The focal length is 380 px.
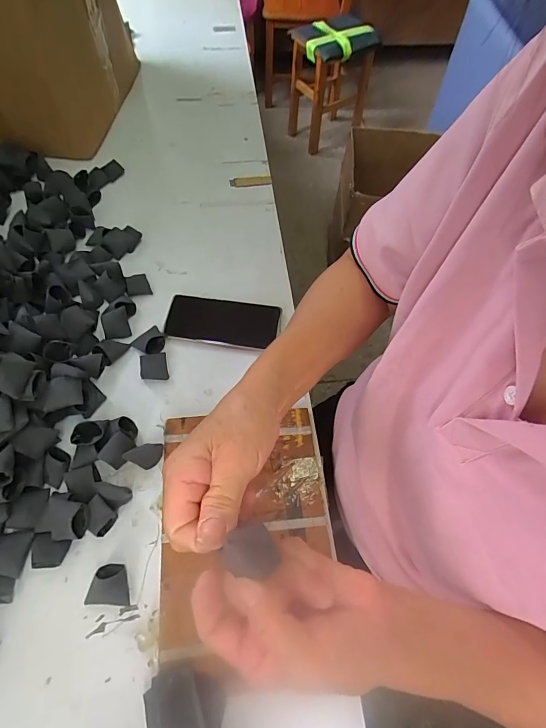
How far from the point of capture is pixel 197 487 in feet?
0.75

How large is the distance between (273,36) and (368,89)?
1.751ft

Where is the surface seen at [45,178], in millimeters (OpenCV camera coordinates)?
(-403, -329, 674)

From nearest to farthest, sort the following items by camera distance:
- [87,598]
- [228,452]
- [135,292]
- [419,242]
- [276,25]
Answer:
1. [228,452]
2. [419,242]
3. [87,598]
4. [135,292]
5. [276,25]

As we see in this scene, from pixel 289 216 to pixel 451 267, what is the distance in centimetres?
165.7

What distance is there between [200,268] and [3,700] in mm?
544

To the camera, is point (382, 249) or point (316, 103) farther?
point (316, 103)

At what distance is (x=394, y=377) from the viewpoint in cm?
30.2

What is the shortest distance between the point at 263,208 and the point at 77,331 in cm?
38.4

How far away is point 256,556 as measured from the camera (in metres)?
0.21

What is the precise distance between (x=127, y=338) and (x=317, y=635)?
448 mm

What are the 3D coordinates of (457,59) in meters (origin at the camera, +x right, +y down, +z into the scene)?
(0.634, -1.046, 1.306)

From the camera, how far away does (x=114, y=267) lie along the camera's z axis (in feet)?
1.82

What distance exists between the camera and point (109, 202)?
68.1 cm

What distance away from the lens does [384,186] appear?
1.38 m

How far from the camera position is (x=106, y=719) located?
0.35 metres

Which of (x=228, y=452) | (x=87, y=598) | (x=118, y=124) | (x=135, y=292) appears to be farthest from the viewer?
(x=118, y=124)

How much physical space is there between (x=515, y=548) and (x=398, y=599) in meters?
0.08

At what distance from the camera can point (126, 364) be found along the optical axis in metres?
0.52

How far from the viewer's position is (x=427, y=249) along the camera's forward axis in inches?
10.68

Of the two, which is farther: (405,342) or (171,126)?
(171,126)

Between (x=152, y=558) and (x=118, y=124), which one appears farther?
(x=118, y=124)

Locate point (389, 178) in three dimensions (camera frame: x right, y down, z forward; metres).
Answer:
(0.420, -0.672, 1.377)
